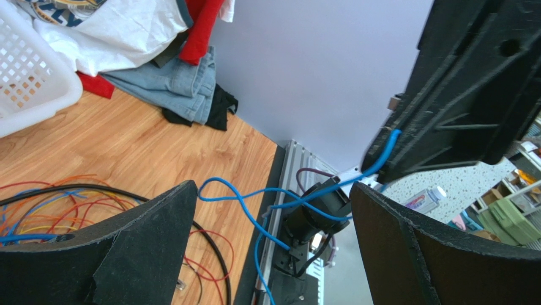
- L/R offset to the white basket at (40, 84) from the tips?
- Left by 12.1in.
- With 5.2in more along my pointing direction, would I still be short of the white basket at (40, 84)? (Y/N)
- Y.
